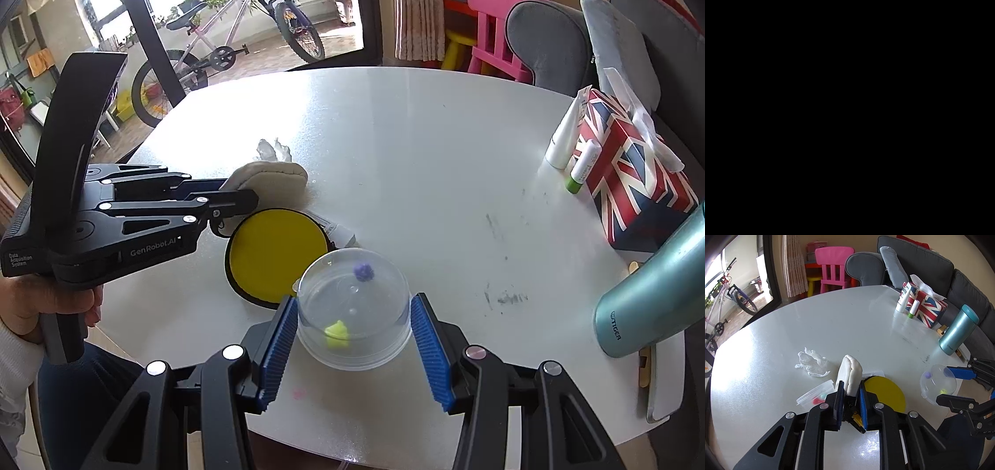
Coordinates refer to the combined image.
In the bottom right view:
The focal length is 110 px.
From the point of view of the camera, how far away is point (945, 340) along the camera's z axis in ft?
0.774

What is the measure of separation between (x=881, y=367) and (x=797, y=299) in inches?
55.31

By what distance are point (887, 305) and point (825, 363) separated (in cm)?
31.0

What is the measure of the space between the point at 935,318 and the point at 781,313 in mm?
501

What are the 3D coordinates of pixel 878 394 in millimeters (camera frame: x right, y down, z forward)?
(33, 45, 130)

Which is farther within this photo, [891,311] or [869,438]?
[891,311]

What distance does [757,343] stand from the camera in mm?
220

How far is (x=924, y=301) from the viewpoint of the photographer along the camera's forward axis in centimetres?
27.0

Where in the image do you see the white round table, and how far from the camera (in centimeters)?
(850,316), 29.0 centimeters

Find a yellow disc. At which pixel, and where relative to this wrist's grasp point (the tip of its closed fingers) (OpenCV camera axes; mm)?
[886,394], offset (45, 13, 3)

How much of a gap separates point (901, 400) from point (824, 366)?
0.135 metres

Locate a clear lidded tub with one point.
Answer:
(815,395)

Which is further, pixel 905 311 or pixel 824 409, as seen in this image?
pixel 905 311

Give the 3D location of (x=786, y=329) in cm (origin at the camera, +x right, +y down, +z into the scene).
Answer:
(-17.2, -7.4, 25.0)

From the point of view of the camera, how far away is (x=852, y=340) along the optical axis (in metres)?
0.242

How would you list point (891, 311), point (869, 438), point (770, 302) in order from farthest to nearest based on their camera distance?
1. point (770, 302)
2. point (891, 311)
3. point (869, 438)

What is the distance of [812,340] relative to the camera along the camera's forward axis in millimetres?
235

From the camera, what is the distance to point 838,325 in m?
0.265

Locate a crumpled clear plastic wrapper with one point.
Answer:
(812, 362)

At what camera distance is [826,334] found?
247 millimetres

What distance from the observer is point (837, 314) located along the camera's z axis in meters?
0.293
